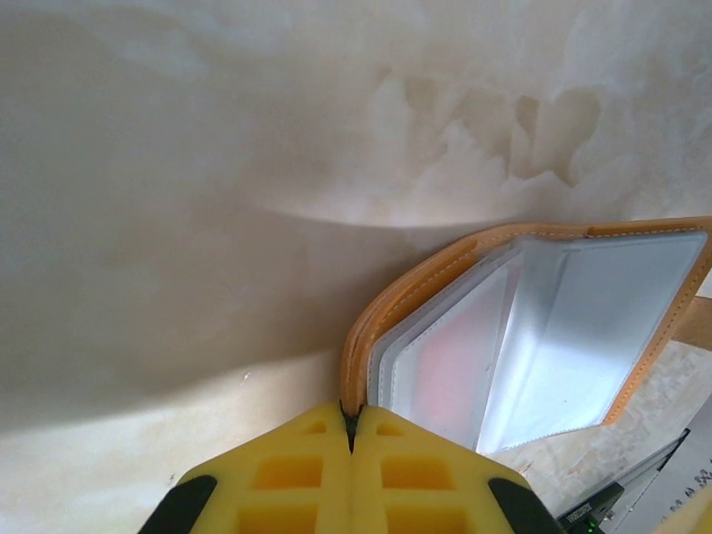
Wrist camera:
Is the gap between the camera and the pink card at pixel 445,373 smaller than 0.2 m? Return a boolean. true
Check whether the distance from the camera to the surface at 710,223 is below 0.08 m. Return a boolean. false
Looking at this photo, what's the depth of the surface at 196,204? 0.075 m
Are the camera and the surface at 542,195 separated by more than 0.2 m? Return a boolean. false
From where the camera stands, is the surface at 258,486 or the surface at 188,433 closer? the surface at 258,486
